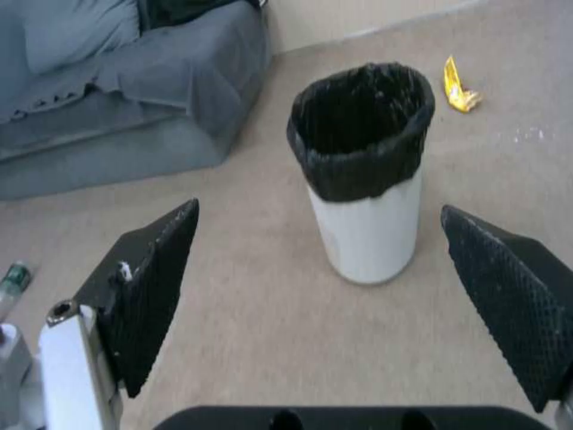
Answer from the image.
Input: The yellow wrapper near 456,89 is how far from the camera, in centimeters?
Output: About 84.1 centimeters
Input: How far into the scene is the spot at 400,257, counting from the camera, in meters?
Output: About 0.531 meters
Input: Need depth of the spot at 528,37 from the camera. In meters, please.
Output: About 0.946 meters
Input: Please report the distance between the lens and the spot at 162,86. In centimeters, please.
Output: About 89.1 centimeters
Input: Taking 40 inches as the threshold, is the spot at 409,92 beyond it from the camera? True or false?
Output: False
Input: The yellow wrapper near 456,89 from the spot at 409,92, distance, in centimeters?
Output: About 44.1 centimeters
